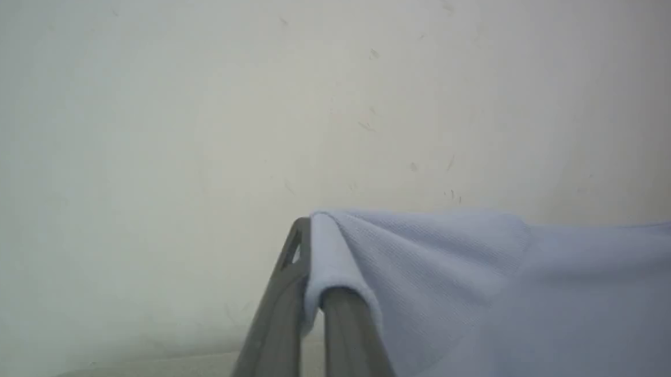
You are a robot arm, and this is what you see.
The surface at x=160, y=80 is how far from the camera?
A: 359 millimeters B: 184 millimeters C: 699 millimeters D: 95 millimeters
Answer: A
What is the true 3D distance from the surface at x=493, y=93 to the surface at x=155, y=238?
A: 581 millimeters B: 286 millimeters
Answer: A
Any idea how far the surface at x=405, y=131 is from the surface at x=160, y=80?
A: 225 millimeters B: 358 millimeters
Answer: B
